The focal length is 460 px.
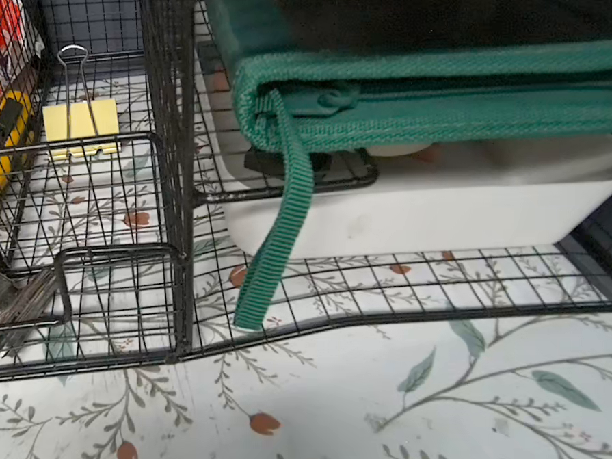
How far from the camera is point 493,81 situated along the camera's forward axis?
0.184m

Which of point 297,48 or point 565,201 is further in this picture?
point 565,201

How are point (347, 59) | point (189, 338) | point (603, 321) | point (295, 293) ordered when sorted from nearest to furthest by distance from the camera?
point (347, 59)
point (189, 338)
point (295, 293)
point (603, 321)

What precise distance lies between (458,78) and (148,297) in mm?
159

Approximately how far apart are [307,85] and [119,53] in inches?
11.93

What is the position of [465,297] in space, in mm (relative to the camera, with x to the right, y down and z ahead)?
(75, 33, 266)

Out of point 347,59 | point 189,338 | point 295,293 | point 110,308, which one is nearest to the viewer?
point 347,59

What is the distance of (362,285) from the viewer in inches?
10.18

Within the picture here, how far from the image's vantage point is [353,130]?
16.9cm

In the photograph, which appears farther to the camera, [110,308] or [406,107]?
[110,308]

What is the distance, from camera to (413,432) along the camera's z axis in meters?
0.213

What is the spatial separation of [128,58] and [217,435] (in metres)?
0.334

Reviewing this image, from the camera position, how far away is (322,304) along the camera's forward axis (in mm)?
244

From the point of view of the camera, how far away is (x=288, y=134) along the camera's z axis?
154 mm

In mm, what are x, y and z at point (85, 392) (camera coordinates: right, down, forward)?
(-98, 69, 186)

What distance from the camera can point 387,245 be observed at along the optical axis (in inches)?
9.89

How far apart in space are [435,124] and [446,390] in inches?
4.62

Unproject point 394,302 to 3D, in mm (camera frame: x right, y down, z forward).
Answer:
(41, 35, 256)

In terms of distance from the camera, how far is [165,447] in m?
0.180

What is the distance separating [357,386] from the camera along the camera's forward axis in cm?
22.1

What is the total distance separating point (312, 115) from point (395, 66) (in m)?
0.027

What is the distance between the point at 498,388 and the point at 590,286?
0.264 ft
